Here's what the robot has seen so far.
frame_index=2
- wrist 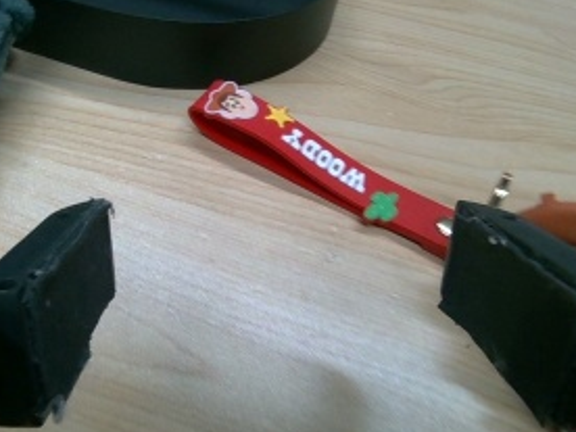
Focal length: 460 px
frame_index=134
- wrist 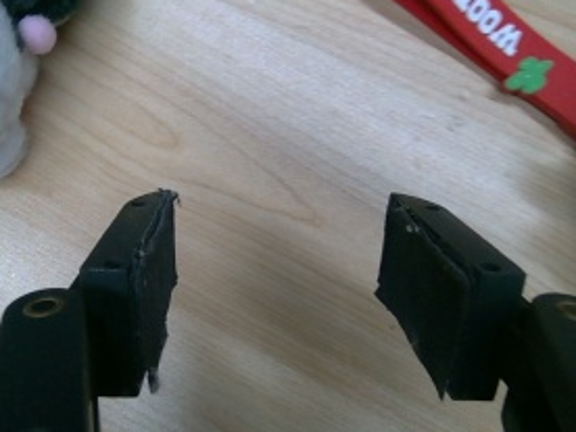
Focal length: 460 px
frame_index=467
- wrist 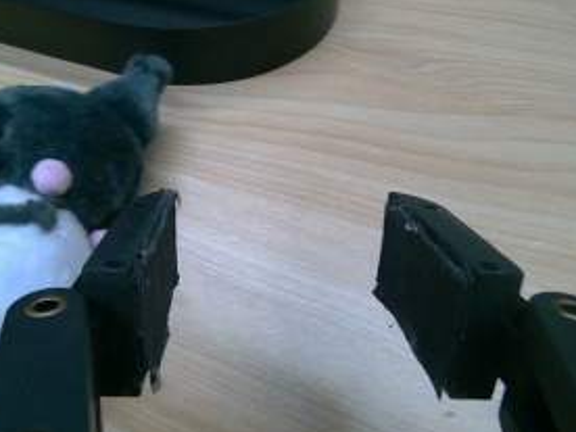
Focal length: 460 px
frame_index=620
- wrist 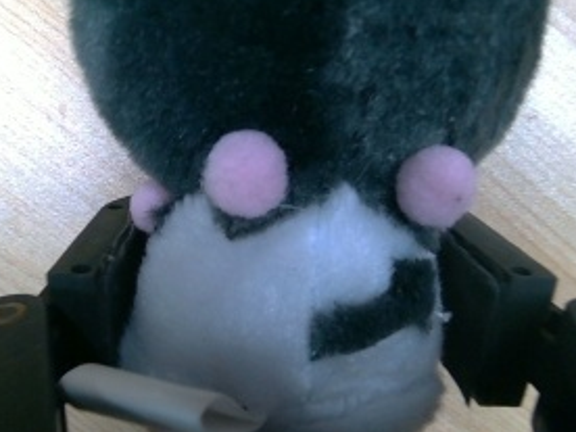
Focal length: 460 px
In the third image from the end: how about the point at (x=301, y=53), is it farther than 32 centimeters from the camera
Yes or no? no
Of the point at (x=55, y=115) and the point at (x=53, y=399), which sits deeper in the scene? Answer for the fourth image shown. the point at (x=55, y=115)
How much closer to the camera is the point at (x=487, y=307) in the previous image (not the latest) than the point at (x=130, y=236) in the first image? 6 centimeters
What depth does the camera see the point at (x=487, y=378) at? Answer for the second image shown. 8 centimeters
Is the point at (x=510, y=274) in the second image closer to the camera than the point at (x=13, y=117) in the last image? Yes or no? yes
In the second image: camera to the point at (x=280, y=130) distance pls 14 centimeters
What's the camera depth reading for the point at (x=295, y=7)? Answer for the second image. 15 centimeters
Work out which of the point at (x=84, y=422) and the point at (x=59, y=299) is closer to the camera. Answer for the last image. the point at (x=59, y=299)
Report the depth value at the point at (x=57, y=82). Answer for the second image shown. 14 centimeters
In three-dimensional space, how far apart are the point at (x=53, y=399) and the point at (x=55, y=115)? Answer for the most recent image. 7 centimeters
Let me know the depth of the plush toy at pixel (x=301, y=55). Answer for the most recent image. 5 centimeters
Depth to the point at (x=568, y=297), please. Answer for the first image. 7 centimeters
